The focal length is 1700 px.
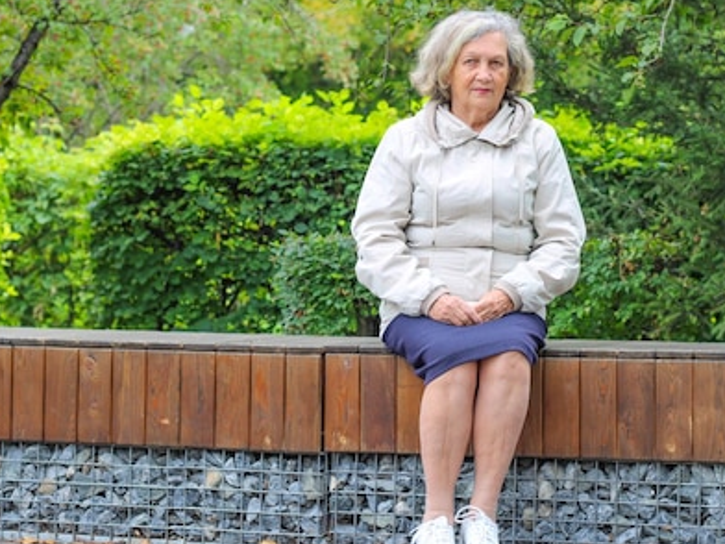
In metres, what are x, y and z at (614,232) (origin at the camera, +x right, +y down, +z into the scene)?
(1.11, -0.17, 7.43)

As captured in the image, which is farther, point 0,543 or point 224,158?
point 224,158

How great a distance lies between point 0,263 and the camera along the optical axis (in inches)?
355

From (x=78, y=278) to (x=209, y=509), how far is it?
422 centimetres

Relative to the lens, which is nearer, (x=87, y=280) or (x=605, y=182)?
(x=605, y=182)

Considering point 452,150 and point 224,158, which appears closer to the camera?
point 452,150

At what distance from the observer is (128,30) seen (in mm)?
8777

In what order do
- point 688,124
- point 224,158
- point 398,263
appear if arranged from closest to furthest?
1. point 398,263
2. point 688,124
3. point 224,158

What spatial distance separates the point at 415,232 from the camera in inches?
207

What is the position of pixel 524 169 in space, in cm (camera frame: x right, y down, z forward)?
(50, -32, 525)

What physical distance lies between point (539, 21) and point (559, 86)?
408mm

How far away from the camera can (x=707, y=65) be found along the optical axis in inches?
281

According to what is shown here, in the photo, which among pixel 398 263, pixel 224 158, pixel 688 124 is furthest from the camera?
pixel 224 158

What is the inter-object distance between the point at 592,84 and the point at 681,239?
2.93ft

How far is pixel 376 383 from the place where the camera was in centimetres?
531

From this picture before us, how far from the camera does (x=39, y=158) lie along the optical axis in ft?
32.5

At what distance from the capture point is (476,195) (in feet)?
17.0

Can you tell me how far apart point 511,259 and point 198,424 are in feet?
3.71

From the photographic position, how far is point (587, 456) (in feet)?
17.1

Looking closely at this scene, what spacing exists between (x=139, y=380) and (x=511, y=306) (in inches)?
48.7

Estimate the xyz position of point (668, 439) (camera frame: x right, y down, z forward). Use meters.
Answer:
(0.94, 0.51, 5.17)

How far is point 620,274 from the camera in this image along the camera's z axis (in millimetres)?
7264

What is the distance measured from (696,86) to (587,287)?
1.08 metres
